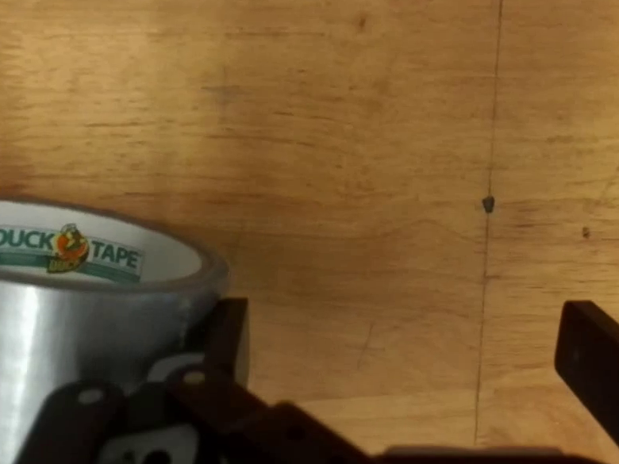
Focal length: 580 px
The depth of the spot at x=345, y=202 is 0.212 meters.
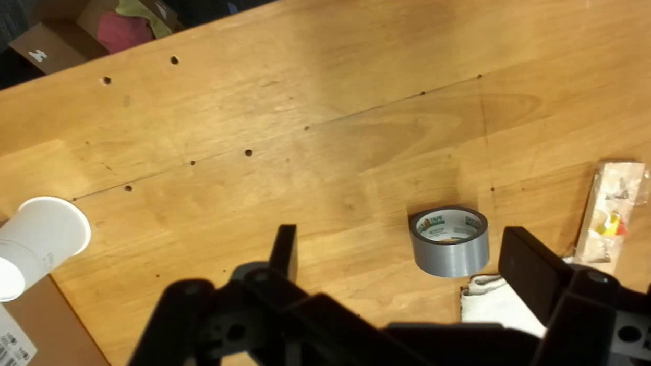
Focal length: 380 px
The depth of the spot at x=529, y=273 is 0.136 meters.
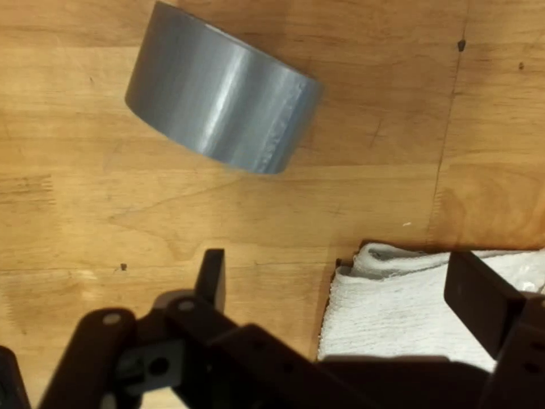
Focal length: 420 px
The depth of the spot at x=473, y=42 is 0.259 meters.
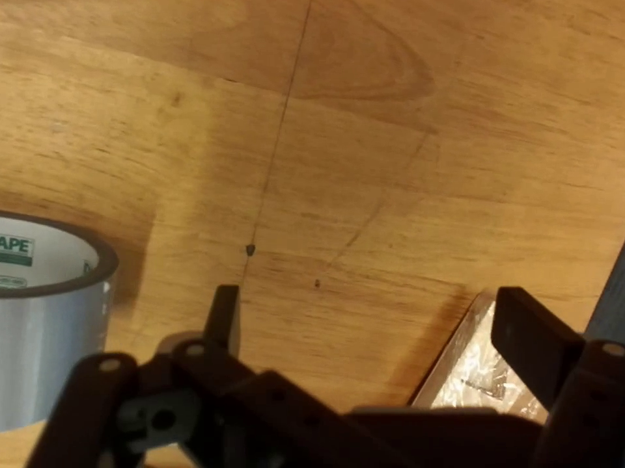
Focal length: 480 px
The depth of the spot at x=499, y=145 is 0.265 meters.
